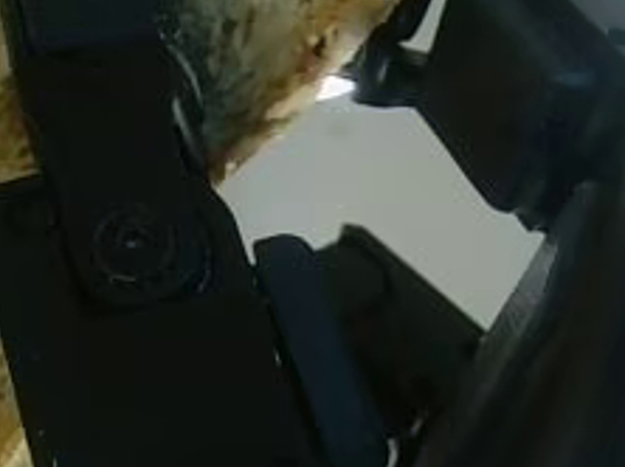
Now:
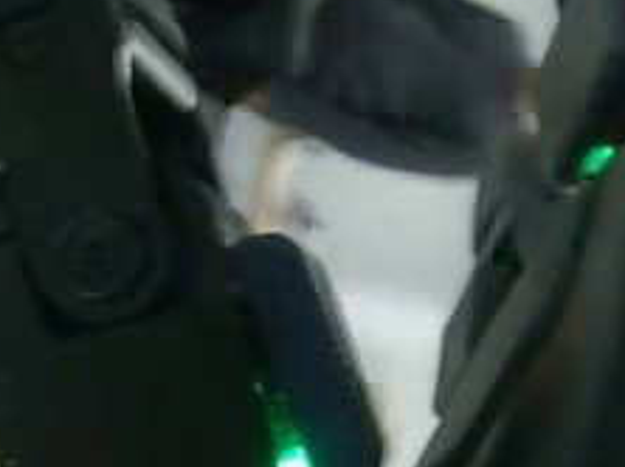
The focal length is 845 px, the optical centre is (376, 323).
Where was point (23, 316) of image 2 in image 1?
on the gripper
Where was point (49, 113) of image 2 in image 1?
on the gripper
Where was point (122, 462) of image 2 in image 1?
on the gripper
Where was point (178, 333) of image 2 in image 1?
on the gripper
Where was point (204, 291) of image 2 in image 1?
on the gripper
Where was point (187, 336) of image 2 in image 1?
on the gripper
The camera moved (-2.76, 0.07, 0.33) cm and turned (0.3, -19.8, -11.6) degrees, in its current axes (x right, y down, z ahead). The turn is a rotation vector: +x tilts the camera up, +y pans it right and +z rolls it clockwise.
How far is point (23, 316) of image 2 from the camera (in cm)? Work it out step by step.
In image 1: it moves with the camera, so can't triangulate
Depth by eye ≈ 7.4 cm
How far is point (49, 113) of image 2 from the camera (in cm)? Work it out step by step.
In image 1: it moves with the camera, so can't triangulate
Depth by eye ≈ 7.6 cm
